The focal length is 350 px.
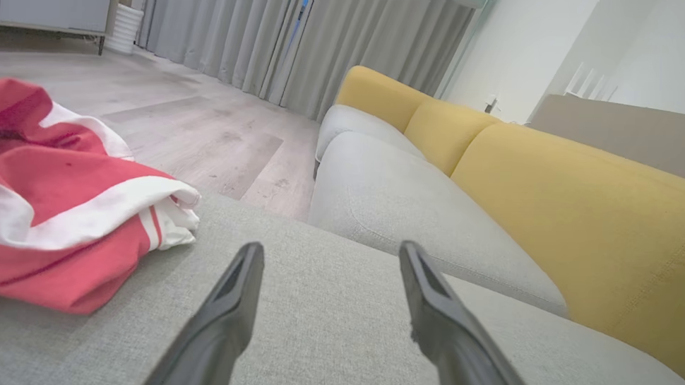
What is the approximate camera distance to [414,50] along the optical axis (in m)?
3.560

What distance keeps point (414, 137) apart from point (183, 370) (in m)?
2.522

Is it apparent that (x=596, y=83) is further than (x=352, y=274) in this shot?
Yes

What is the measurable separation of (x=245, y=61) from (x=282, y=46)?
39.5 centimetres

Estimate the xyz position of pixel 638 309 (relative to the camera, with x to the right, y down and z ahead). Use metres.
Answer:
(0.603, 0.238, 0.684)

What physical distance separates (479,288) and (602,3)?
73.56 inches

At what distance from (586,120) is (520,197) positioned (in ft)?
1.990

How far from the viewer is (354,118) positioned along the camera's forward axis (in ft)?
6.804

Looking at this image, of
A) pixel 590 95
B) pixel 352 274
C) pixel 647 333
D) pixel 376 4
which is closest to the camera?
pixel 352 274

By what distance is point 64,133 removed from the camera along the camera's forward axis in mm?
276

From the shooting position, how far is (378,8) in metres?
3.432

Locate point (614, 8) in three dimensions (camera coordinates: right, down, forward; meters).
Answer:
(1.275, -0.867, 1.689)

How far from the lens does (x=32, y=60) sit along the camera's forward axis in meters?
1.770

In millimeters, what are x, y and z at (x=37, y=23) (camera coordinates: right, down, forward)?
(-1648, -920, 1817)

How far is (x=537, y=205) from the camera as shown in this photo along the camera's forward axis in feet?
3.457

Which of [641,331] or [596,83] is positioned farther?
[596,83]

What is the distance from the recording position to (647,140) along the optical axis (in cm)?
115.2

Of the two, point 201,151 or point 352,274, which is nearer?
point 352,274

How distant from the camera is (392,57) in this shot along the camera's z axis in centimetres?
357.3

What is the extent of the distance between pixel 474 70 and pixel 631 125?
1.806 meters

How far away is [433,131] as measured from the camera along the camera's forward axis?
218.8 centimetres

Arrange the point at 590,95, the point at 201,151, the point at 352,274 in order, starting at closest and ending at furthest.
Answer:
the point at 352,274 → the point at 201,151 → the point at 590,95

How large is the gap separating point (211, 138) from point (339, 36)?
2180 millimetres
